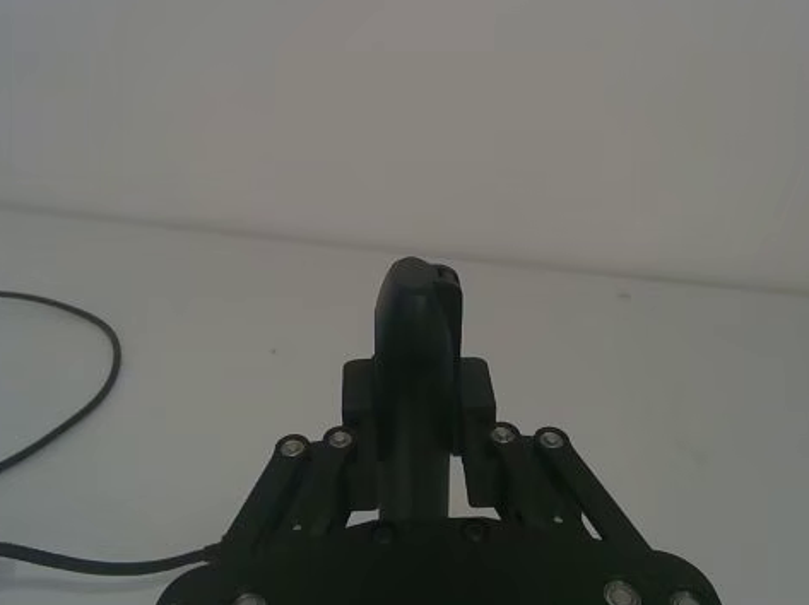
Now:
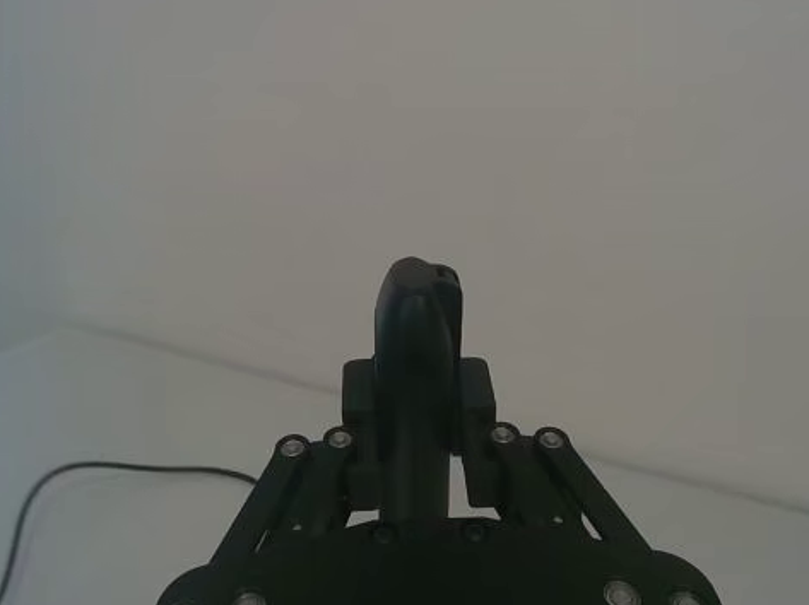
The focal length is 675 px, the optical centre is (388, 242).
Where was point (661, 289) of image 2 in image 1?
[487, 78]
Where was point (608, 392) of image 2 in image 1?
[443, 195]
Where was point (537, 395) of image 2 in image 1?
[375, 207]
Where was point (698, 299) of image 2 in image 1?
[523, 85]
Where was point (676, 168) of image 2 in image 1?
out of view
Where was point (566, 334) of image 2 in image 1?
[399, 137]
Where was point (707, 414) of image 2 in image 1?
[536, 205]
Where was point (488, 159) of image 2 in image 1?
out of view
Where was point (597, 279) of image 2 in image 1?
[425, 73]
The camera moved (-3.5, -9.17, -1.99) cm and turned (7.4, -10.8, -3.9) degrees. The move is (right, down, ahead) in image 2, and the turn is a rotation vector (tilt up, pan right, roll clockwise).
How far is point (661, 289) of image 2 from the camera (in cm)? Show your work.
Same point in image 1: (487, 78)
Lens distortion: small
Corrected for the turn = (487, 78) rotated by (-7.4, 10.8, 3.9) degrees = (627, 174)
Shift in y = 174 - 289 = -115 px
Pixels from centre = 174 - 242 = -68 px
Depth = (focal length * move down - pixels from centre * move ahead) / shift = (675 * (-9.17) - (-68) * (-1.99)) / (-115) = (-6189.75 - 135.32) / (-115) = -6325.07 / (-115) = 55.0 cm
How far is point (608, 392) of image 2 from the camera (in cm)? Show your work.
Same point in image 1: (443, 195)
Lens distortion: small
Corrected for the turn = (443, 195) rotated by (-7.4, 10.8, 3.9) degrees = (575, 291)
Shift in y = 291 - 392 = -101 px
Pixels from centre = 291 - 242 = 49 px
Depth = (focal length * move down - pixels from centre * move ahead) / shift = (675 * (-9.17) - 49 * (-1.99)) / (-101) = (-6189.75 - (-97.51)) / (-101) = -6092.24 / (-101) = 60.3 cm
